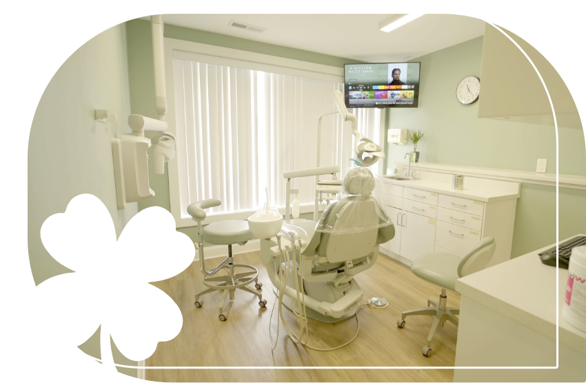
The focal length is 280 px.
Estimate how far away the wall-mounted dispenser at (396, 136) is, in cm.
368.4
